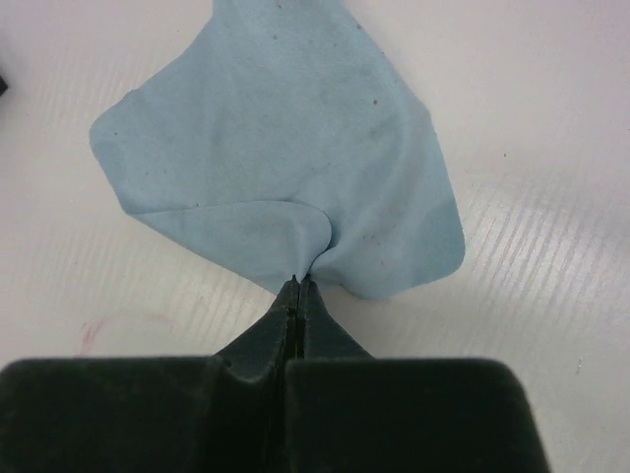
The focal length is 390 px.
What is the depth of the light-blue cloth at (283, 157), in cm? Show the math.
Physical size: about 12.7 cm
Opposite edges: (181, 55), (413, 286)
Apparent size = sqrt((413 - 181)^2 + (286 - 55)^2) = 327 px
Depth = focal length * physical size / apparent size = 390 * 12.7 / 327 = 15.1 cm
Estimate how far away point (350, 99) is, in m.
0.14
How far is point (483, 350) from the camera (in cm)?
14.6
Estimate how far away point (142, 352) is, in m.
0.17
